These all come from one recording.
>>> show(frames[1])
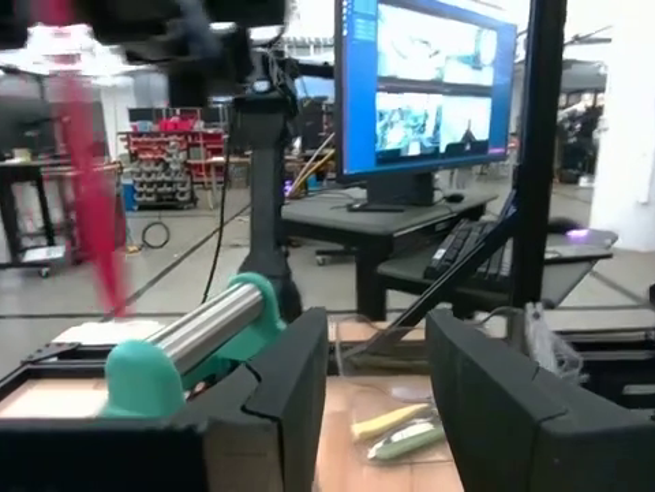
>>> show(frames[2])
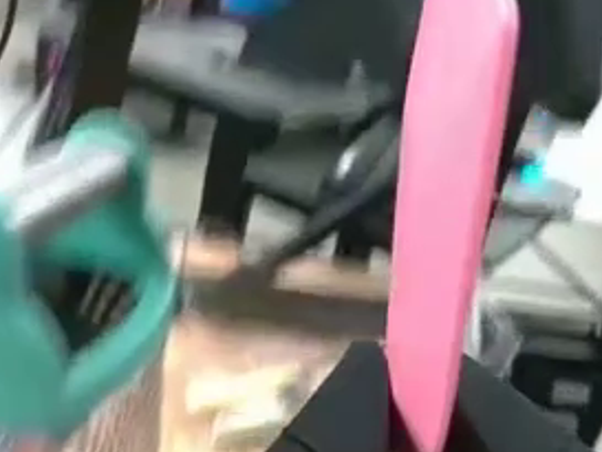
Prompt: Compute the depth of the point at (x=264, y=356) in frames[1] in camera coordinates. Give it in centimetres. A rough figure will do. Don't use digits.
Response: eight centimetres

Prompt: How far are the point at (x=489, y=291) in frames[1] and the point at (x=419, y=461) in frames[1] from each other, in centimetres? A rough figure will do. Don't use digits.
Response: thirty-five centimetres

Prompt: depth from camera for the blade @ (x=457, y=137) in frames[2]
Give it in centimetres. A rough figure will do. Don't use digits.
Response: eight centimetres

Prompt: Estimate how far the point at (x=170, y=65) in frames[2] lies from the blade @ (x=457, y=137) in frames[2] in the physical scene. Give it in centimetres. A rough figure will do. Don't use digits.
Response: ninety-eight centimetres

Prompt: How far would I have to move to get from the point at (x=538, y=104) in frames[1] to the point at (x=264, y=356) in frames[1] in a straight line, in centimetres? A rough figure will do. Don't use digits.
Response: fifty-six centimetres

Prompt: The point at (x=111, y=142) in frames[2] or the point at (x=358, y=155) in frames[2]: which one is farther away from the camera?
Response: the point at (x=358, y=155) in frames[2]

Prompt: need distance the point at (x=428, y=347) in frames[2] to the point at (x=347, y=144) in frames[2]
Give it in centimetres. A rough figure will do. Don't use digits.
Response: one hundred one centimetres

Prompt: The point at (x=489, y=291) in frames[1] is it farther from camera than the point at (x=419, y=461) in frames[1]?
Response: yep

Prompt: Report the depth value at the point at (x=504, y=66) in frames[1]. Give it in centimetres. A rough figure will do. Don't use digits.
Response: one hundred twenty centimetres

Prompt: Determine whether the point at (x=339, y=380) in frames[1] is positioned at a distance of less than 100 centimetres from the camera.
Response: yep

